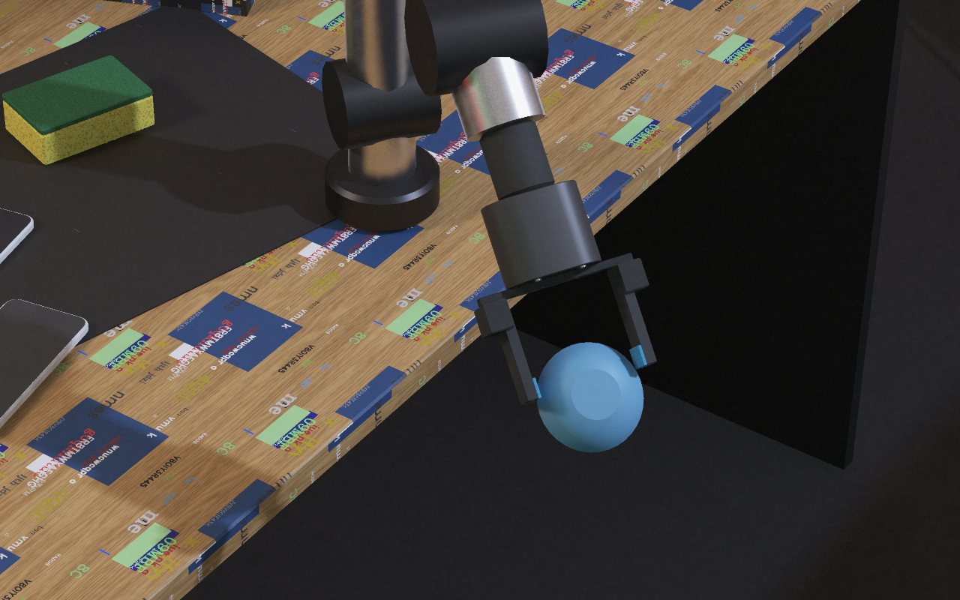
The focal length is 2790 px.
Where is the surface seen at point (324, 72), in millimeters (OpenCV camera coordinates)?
(-131, -192, 2351)

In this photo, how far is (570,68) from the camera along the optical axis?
2.590 metres

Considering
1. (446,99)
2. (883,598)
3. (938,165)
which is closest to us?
(446,99)

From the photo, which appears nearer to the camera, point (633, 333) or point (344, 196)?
point (633, 333)

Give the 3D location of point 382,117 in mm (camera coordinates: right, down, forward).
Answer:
(-81, -151, 2316)

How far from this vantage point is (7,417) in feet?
7.117

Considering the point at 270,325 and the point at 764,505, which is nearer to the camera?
the point at 270,325

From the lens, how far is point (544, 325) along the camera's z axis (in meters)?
3.347

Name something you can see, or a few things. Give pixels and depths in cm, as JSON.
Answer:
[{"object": "bowl", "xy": [590, 397], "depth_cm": 194.6}]

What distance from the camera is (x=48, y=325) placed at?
2.255 metres

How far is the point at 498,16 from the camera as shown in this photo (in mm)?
1942

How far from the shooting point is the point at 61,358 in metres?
2.228

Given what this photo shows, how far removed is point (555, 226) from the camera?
1.945 metres

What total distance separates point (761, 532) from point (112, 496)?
1.154m

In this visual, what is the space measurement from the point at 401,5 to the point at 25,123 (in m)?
0.388

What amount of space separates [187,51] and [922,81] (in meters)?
1.512

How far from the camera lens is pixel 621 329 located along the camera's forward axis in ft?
10.741

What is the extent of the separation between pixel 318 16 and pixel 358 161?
337 millimetres
